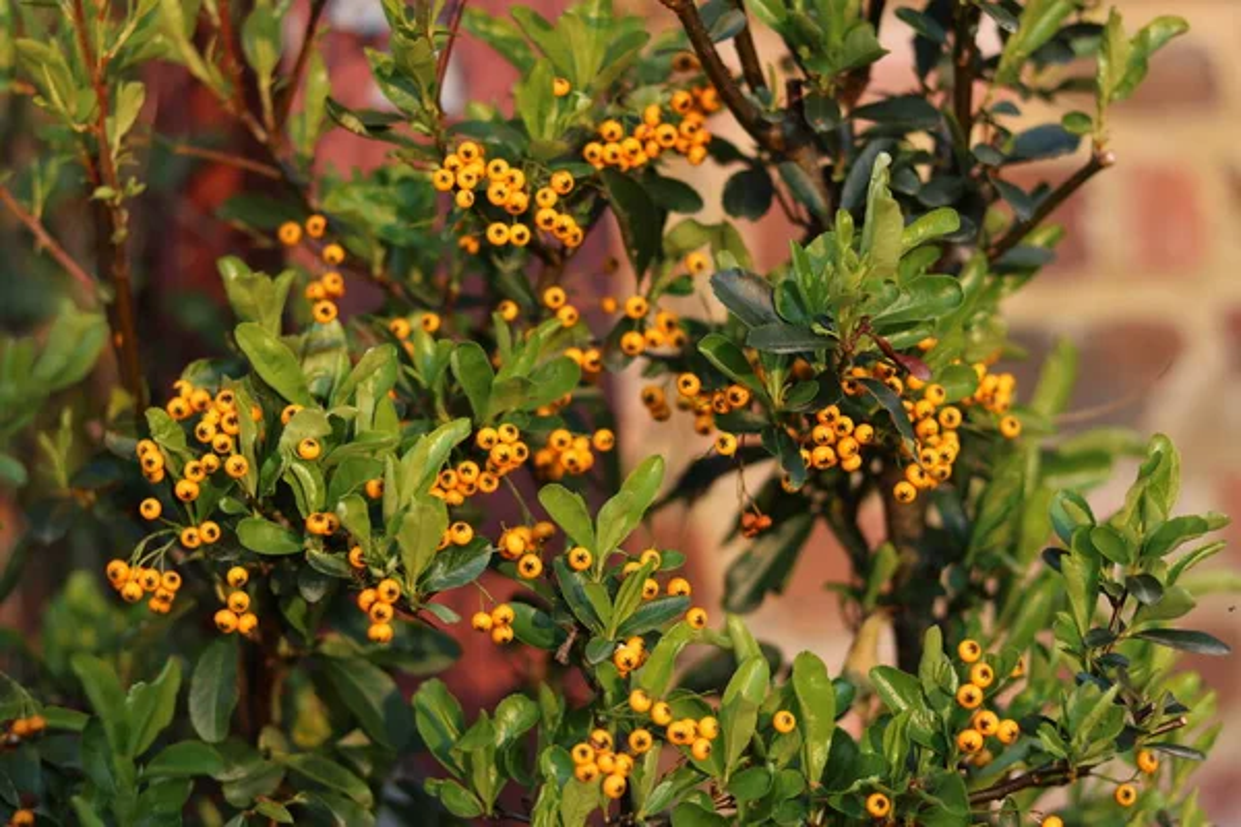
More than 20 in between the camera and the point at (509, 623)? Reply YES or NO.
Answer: YES
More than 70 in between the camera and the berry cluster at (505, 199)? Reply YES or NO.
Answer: NO
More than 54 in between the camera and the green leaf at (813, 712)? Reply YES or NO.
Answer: NO
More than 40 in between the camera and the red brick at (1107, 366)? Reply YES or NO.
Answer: YES
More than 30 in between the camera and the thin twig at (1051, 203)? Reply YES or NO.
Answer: YES
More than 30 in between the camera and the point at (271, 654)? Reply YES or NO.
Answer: YES
